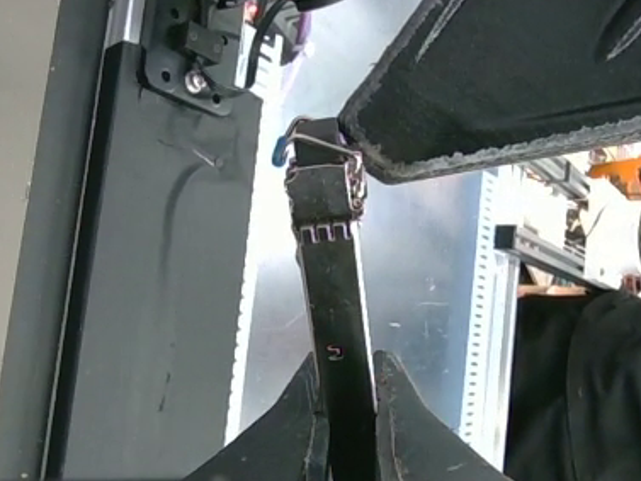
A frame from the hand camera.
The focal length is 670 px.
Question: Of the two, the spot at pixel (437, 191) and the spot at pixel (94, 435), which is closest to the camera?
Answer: The spot at pixel (94, 435).

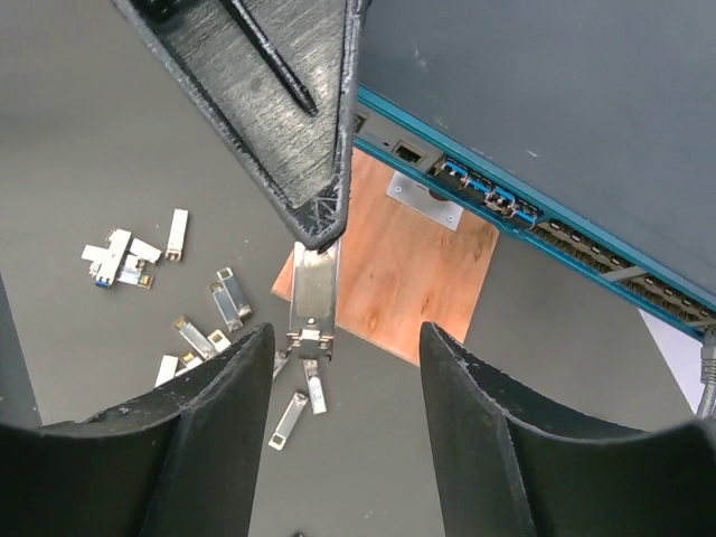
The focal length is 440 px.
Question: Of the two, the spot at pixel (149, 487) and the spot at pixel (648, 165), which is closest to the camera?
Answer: The spot at pixel (149, 487).

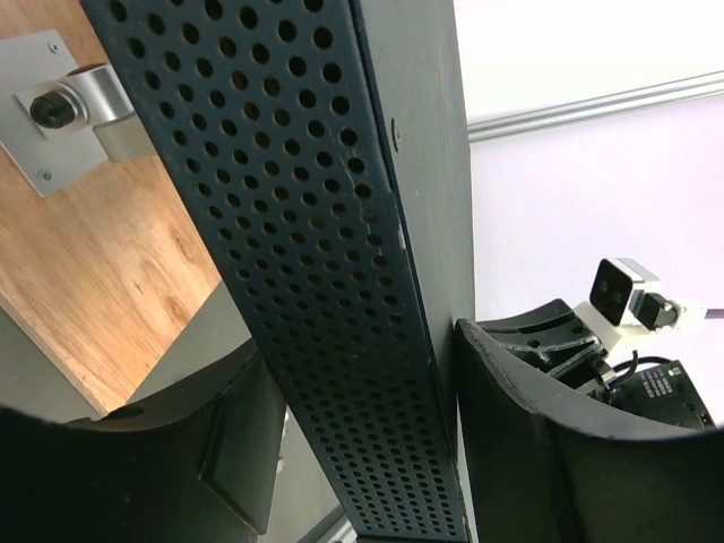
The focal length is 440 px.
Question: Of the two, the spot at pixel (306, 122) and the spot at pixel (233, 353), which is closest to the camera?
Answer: The spot at pixel (306, 122).

